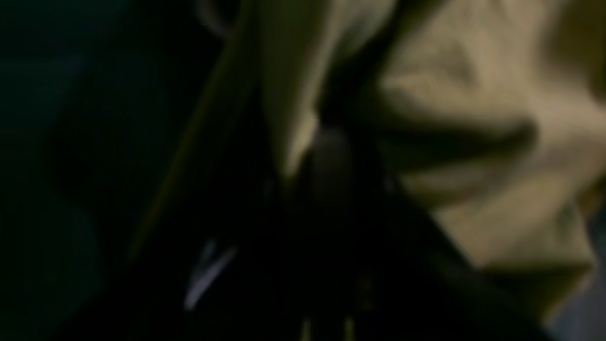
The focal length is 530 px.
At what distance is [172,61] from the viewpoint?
0.337ft

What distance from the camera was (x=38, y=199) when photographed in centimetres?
8.9

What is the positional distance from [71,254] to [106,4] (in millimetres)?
44

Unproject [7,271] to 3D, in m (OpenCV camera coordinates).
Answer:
(-0.049, 0.017, 0.087)

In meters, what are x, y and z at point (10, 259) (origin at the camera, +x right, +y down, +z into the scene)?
(-0.048, 0.015, 0.087)

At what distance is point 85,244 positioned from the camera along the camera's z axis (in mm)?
94

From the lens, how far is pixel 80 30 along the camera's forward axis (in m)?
0.093

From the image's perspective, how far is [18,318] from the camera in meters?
0.088

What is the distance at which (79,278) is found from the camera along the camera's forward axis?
0.094 meters

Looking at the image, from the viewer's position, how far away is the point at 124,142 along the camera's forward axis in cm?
9.8

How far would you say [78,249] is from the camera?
0.094 m

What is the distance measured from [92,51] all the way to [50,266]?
38 millimetres

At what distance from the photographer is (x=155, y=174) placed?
0.333 ft

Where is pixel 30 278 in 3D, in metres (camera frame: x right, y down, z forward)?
(-0.046, 0.018, 0.089)
